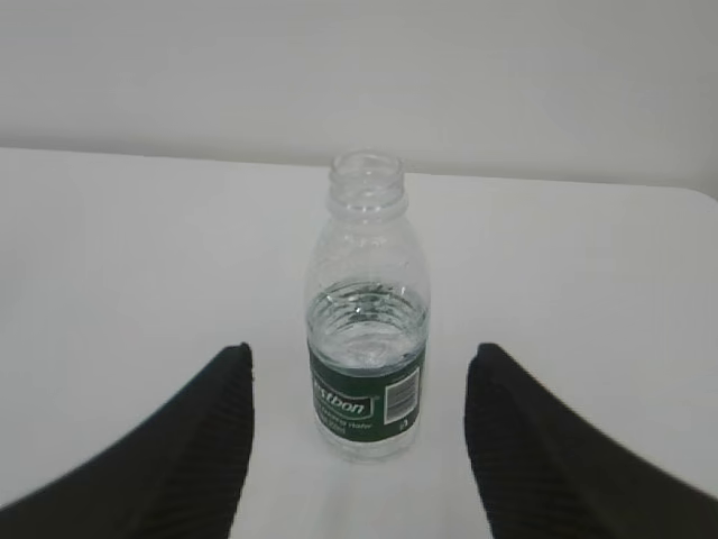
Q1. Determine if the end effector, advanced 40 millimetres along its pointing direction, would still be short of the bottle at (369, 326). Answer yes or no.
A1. Yes

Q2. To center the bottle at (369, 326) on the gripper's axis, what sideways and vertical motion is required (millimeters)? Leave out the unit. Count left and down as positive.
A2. -7, 52

